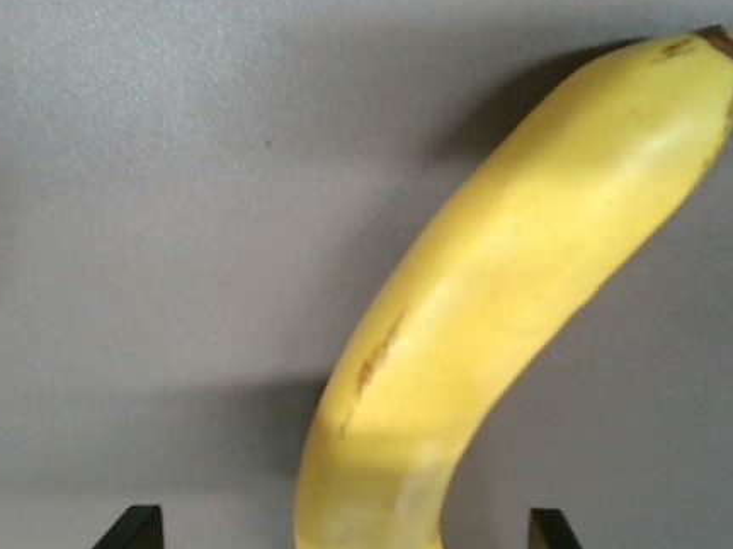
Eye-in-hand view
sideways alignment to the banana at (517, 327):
right 38 millimeters
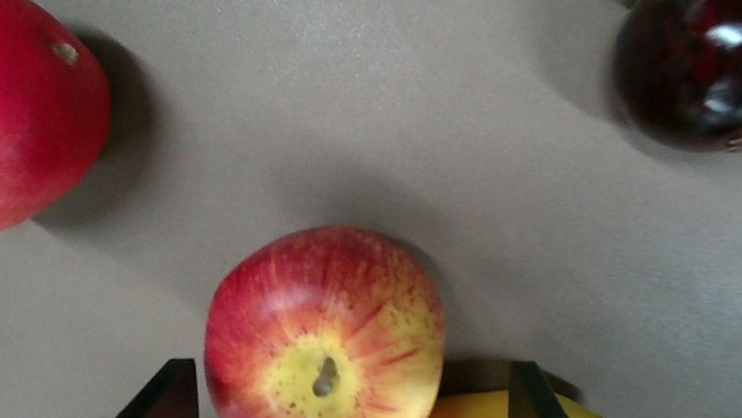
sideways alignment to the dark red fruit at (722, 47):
right 99 millimeters
